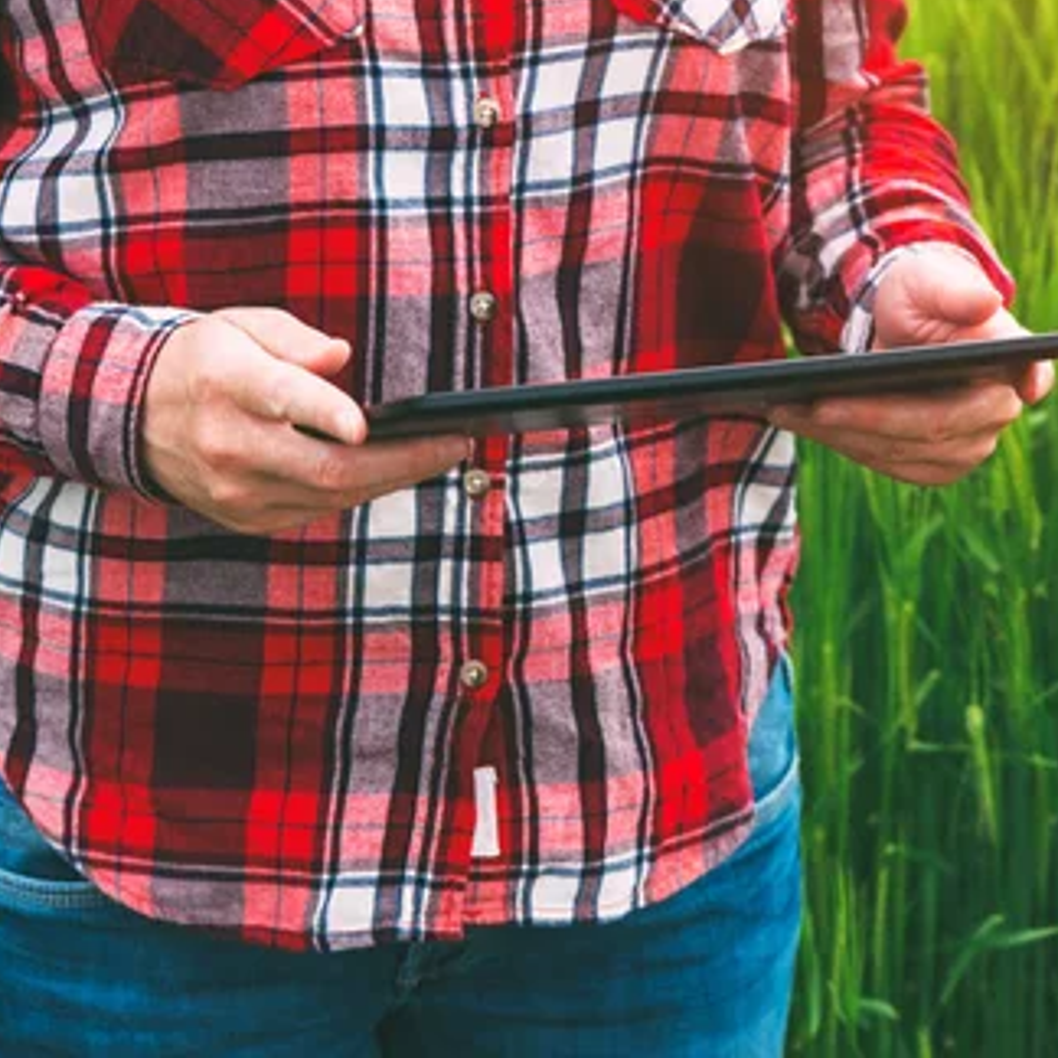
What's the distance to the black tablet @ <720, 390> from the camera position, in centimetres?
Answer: 132.3 cm
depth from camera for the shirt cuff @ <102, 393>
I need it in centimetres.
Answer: 139.0 cm
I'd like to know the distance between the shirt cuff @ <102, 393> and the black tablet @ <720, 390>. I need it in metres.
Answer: 0.233 m
